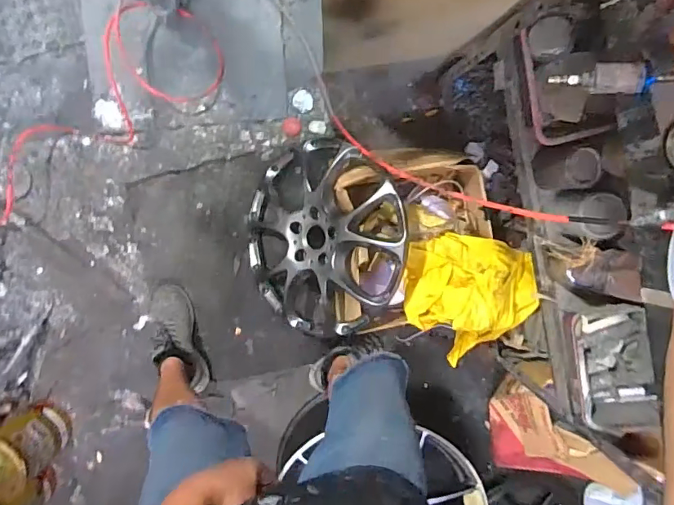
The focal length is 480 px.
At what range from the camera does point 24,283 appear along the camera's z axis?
1.34 meters

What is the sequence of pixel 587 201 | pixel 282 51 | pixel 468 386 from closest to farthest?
pixel 587 201
pixel 282 51
pixel 468 386

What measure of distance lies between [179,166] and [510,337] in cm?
100.2

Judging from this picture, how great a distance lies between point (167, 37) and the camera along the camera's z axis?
1.23 meters

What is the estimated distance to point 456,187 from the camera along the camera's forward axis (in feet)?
4.14

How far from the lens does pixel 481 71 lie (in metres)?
1.25

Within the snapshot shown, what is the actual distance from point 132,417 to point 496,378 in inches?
41.64

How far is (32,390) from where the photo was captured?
137.9 centimetres

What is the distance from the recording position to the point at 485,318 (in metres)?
1.14

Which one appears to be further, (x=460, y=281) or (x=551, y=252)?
(x=460, y=281)

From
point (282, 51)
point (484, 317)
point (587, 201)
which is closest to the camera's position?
point (587, 201)

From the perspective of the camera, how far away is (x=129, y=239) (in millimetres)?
1341

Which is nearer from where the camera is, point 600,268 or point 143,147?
point 600,268

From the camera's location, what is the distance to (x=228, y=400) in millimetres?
1379

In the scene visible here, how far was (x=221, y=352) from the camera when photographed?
1369 mm

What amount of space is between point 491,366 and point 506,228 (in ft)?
1.31

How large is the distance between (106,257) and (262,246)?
437 millimetres

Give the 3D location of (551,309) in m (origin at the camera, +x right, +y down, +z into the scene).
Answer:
(0.419, 0.111, 0.957)

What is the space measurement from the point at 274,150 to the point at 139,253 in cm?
47.7

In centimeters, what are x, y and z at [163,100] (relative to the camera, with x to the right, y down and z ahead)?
(-45.6, -40.0, 125.2)

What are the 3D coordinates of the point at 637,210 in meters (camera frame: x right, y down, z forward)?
(0.393, -0.055, 0.638)

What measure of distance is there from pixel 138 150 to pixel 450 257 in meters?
0.87
